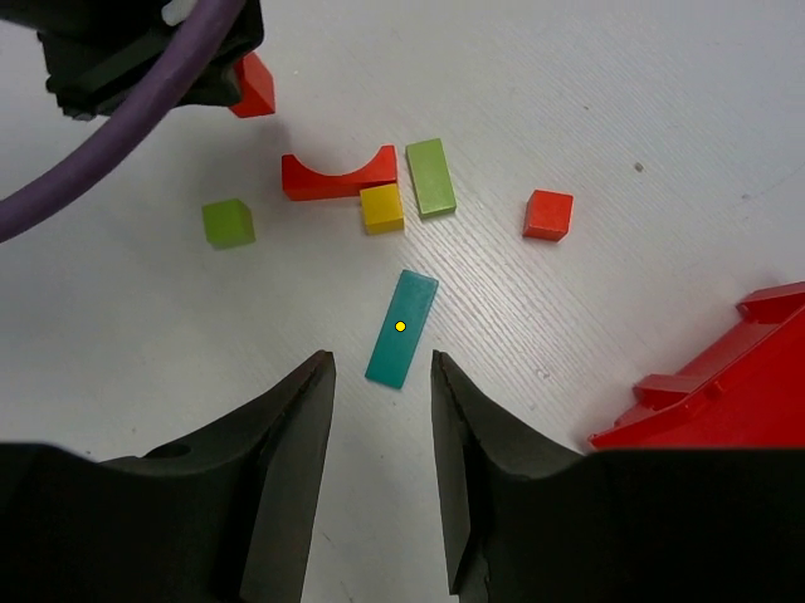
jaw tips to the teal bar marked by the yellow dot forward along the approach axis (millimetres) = 114
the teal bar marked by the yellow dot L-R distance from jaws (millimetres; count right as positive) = +4
